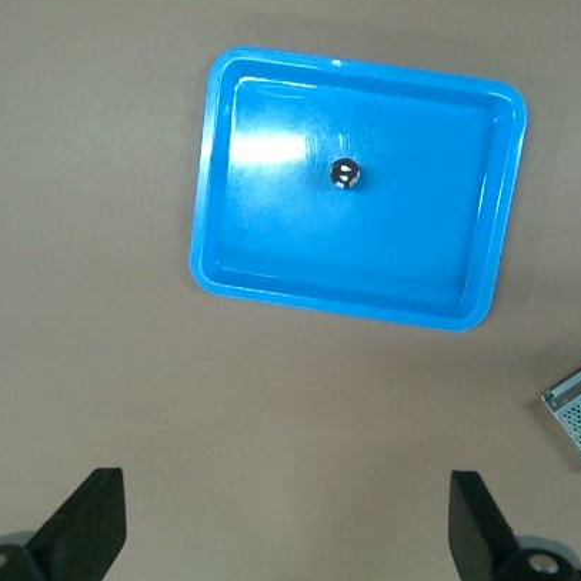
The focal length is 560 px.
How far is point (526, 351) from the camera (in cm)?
63.5
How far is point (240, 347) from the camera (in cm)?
65.1
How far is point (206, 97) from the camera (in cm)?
60.6
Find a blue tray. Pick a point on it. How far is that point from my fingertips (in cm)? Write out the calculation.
Where the fingertips would meet: at (286, 502), depth ≈ 16.4 cm
Blue tray: at (400, 247), depth ≈ 62.1 cm
Ahead = object depth - fingertip depth = 62.1 - 16.4 = 45.7 cm
Right of the fingertips ≈ 9.9 cm
Down from the fingertips ≈ -11.3 cm
Straight-line distance = sqrt(ahead^2 + right^2 + down^2) = sqrt(45.7^2 + 9.9^2 + (-11.3)^2) = 48.1 cm
